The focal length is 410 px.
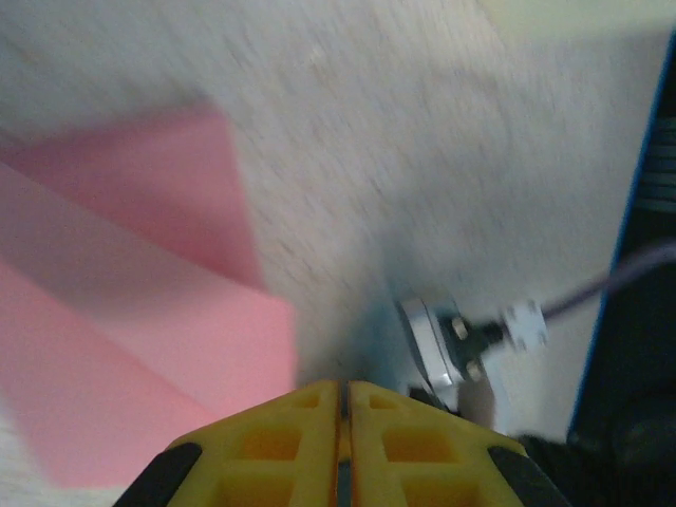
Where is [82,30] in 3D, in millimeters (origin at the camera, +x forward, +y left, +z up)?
(115, 72, 63)

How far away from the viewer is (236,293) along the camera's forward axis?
6.62 inches

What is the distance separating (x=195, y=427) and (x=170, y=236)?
82mm

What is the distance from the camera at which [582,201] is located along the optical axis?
1.385ft

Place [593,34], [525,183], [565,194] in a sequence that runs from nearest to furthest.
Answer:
[593,34] → [525,183] → [565,194]

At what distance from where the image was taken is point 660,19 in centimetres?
20.4

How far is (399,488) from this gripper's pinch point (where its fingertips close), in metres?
0.04

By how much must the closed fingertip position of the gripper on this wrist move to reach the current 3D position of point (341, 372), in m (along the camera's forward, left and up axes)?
(0.132, -0.001, -0.031)

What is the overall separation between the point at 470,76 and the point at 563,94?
0.467 feet

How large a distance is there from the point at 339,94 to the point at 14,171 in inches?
4.82

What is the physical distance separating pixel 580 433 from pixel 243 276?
0.70 m

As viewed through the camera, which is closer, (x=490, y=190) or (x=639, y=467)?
(x=639, y=467)

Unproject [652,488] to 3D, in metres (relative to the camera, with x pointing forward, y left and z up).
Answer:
(0.154, -0.119, -0.089)

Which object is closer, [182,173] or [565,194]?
[182,173]

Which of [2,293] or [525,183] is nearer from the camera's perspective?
[2,293]

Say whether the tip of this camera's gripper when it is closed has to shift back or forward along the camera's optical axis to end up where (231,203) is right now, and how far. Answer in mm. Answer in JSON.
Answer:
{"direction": "forward", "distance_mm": 65}

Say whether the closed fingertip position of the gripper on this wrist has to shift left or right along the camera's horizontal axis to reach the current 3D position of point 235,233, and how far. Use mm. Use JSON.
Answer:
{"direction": "left", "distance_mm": 42}

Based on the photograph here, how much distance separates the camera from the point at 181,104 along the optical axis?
137 mm

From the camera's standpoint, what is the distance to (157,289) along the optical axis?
0.479ft

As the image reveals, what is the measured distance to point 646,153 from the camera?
0.58 m

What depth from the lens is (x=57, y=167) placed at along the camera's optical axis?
0.12 m

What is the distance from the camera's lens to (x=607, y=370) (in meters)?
0.62

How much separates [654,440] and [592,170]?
0.33 metres

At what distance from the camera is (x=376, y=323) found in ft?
0.77

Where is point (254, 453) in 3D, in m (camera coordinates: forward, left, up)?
(0.073, 0.015, -0.036)

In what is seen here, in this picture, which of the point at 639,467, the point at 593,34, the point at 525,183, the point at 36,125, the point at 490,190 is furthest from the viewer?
the point at 525,183

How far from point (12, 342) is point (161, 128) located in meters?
0.08
